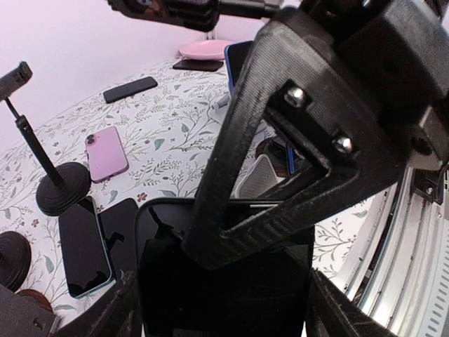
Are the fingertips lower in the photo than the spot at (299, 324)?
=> No
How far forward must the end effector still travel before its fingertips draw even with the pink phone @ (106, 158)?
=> 29.7 cm
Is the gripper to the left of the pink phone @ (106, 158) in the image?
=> No
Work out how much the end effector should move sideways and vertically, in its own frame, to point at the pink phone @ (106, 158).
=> 20.7 cm to the left, then 7.1 cm down
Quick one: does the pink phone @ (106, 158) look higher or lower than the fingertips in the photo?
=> Higher
